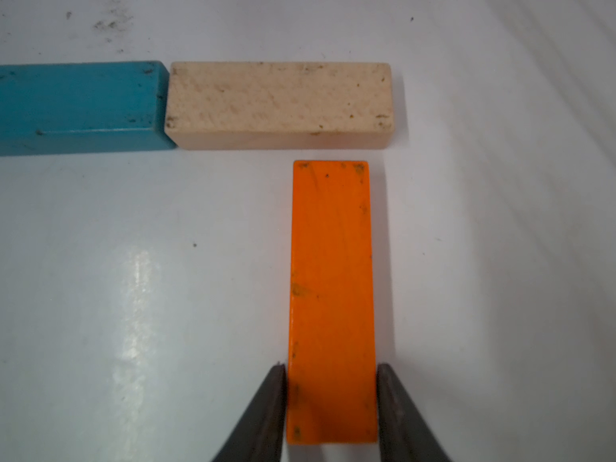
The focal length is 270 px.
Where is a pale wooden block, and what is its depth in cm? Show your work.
Pixel: (278, 100)
Endpoints: (167, 105), (393, 105)
Apparent span = 393 - 167 = 226 px
Physical span ≈ 8.8 cm
Depth = focal length · physical span / apparent span = 270 · 8.8 / 226 = 10.5 cm
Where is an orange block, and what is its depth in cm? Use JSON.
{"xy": [330, 269], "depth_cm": 9.3}
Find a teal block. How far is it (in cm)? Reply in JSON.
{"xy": [54, 103], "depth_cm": 10.1}
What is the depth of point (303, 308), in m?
0.090
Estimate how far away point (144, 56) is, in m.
0.123
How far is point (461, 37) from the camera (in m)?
0.131
